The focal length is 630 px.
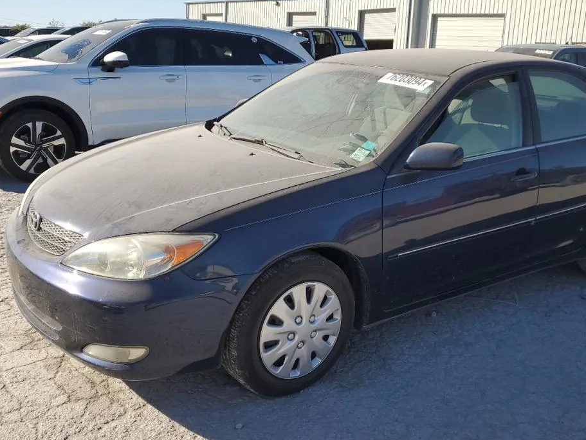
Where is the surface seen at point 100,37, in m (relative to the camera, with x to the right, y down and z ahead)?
(-2.21, -2.09, 7.29)

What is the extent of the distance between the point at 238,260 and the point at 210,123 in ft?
6.13

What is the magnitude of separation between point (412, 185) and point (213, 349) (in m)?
1.29

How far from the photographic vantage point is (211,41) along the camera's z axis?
7.70 meters

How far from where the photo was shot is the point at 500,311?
403 centimetres

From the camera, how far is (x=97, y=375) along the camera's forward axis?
315cm

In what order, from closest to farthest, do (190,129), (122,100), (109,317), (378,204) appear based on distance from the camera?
(109,317), (378,204), (190,129), (122,100)

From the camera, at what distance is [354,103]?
3702 mm

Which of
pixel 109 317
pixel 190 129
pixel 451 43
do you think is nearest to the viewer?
pixel 109 317

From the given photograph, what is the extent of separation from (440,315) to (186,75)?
475 cm

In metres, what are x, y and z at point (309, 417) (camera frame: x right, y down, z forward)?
(0.08, 0.90, 2.89)

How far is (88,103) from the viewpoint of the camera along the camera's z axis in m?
6.90

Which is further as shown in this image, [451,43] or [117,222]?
[451,43]

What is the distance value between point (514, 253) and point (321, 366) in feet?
4.82

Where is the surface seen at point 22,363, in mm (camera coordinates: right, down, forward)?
(-1356, 719, 3235)

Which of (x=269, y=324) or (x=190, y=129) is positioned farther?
(x=190, y=129)

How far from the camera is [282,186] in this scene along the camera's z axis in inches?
118

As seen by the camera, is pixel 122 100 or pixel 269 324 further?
pixel 122 100

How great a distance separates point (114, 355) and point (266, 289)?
0.70 meters

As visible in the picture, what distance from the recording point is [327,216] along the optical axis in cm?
294

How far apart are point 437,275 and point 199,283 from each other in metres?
1.42

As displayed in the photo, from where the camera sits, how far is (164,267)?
2.63 m

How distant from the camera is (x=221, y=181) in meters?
3.10
